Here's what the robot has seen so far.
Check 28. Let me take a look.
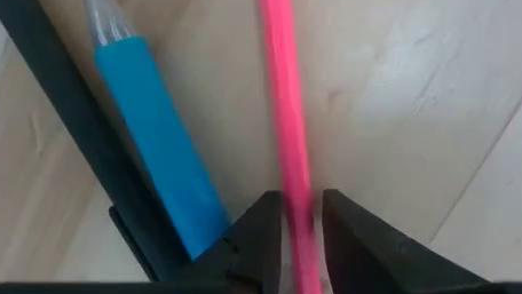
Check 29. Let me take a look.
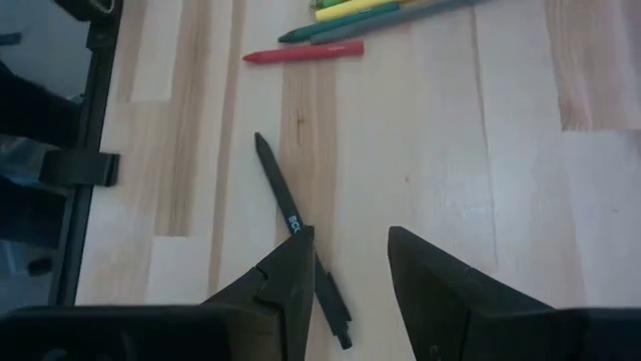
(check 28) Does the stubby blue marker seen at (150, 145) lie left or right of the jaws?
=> left
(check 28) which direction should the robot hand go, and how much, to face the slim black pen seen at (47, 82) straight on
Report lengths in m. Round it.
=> left by 0.06 metres, up by 0.04 metres
